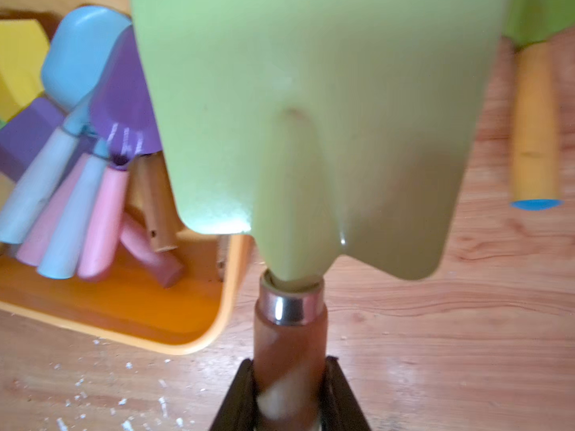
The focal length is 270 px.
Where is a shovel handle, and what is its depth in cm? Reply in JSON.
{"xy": [534, 112], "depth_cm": 17.3}
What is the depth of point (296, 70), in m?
0.060
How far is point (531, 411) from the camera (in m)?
0.218
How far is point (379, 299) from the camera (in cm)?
23.3
